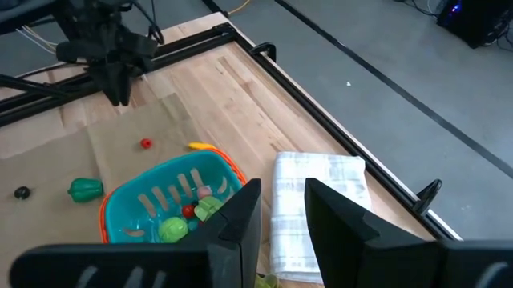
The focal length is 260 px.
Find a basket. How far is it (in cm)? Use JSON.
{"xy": [148, 200], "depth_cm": 50.5}
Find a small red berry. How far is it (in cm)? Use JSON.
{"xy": [187, 210], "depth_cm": 50.4}
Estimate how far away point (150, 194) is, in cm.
49.9
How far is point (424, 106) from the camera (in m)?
2.032
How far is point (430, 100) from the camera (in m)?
2.069
